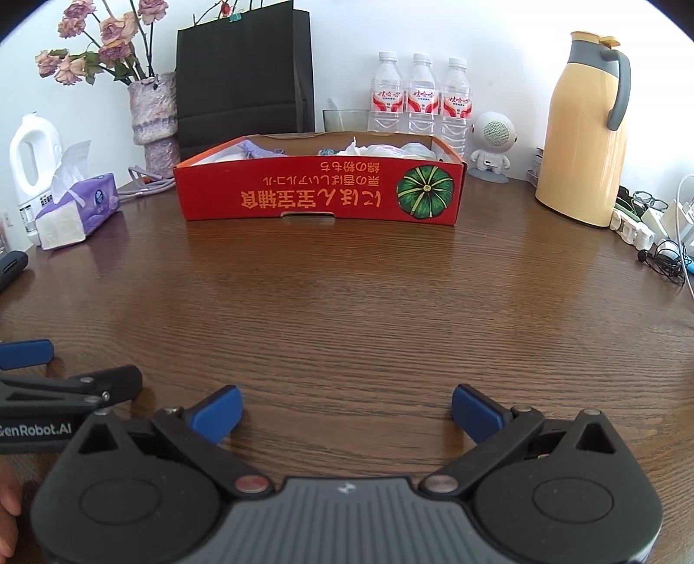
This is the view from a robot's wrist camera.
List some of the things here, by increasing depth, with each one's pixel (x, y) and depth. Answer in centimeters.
red cardboard box: [302, 181]; 31.2 cm
black paper bag: [252, 74]; 42.2 cm
flower vase: [153, 100]; 45.0 cm
clear plastic water bottle: [422, 93]; 45.6 cm
clear plastic water bottle: [387, 84]; 45.7 cm
clear plastic water bottle: [456, 109]; 46.0 cm
white robot figurine: [495, 134]; 46.1 cm

